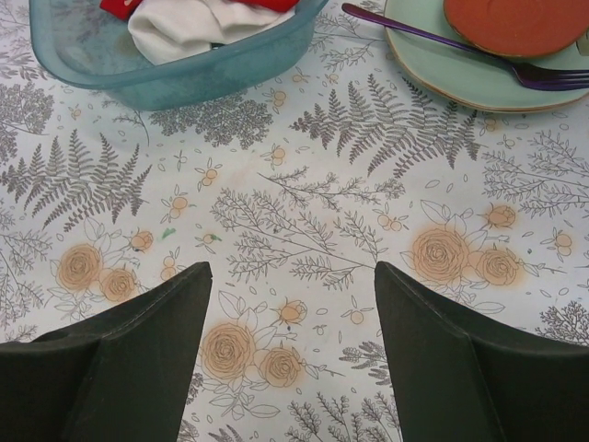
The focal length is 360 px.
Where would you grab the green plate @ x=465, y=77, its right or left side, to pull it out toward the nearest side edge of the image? Right
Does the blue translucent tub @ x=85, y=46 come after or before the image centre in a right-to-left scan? After
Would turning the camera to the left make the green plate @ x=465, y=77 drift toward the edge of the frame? Yes
